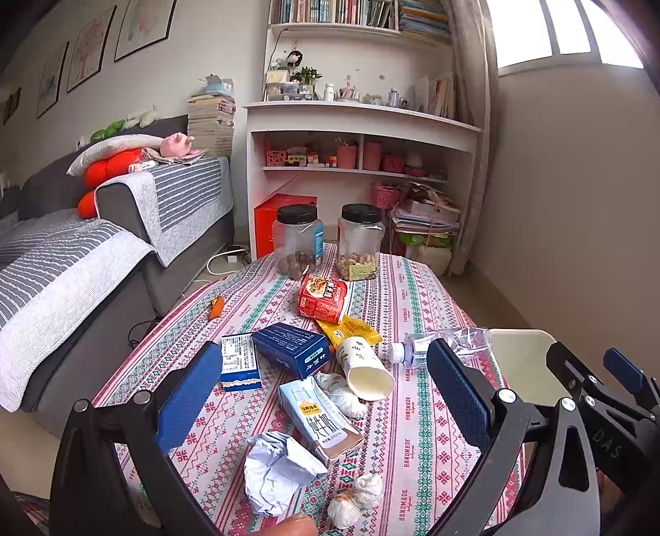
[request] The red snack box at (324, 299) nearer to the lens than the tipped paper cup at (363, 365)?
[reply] no
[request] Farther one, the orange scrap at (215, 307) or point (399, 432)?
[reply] orange scrap at (215, 307)
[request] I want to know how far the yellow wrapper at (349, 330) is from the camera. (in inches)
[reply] 17.2
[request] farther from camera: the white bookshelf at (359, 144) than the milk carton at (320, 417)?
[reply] yes
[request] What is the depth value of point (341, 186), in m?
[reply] 1.390
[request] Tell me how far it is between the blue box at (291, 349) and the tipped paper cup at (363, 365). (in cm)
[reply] 9.5
